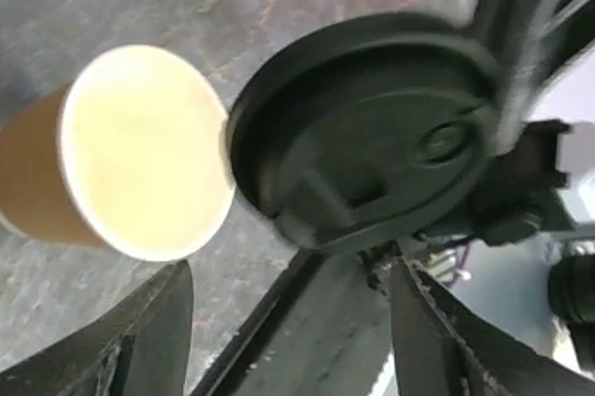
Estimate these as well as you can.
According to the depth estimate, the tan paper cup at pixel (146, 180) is 33 cm from the camera.
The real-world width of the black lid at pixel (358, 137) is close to 8 cm.
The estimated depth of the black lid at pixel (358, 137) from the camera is 19 cm.
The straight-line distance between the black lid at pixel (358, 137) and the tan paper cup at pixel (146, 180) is 17 cm.
